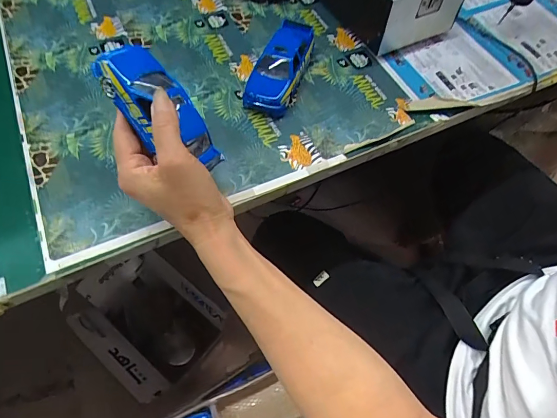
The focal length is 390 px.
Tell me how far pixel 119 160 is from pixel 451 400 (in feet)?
1.368

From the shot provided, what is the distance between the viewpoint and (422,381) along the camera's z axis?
0.435 meters

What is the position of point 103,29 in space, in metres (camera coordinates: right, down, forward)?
(-0.231, -0.238, 0.512)

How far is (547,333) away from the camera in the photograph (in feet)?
1.133

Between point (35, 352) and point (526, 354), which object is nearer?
point (526, 354)

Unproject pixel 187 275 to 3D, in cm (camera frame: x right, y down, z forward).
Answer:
(-19.0, 13.9, 80.9)

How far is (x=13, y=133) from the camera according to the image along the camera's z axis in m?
0.433

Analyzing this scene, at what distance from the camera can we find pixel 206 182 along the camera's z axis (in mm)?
310

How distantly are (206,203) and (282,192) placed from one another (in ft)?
0.370

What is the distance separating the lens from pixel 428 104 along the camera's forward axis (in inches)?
17.63

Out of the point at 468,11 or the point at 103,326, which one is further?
the point at 103,326

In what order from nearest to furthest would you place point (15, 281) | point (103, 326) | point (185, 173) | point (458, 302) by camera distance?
point (185, 173), point (15, 281), point (458, 302), point (103, 326)

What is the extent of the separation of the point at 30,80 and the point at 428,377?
0.583m

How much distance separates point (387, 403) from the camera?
29.7 centimetres

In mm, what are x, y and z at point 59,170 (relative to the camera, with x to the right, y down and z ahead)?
(-226, -40, 400)

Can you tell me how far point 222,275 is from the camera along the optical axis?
12.22 inches

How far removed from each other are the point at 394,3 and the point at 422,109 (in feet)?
0.393

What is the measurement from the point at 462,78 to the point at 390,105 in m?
0.108

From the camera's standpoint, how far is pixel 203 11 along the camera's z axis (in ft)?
1.676

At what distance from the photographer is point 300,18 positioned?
1.682 feet

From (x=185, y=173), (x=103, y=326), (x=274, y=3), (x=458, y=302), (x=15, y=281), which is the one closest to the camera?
(x=185, y=173)

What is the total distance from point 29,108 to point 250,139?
10.19 inches
